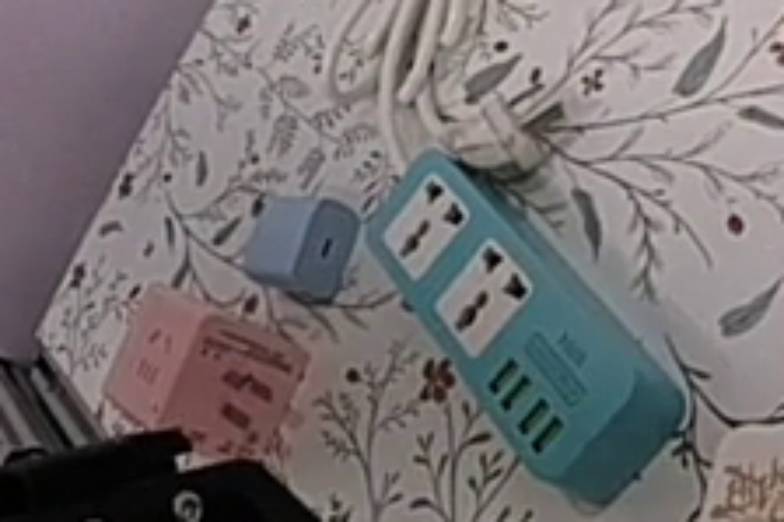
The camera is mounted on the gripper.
### In 'from the camera, the turquoise power strip is on the ___ of the blue block at pixel (302, 239)', which option is incorrect, right or left?
left

### Measuring horizontal pixel position from the image's left edge, is the blue block at pixel (302, 239) farther from that edge than the turquoise power strip?
no

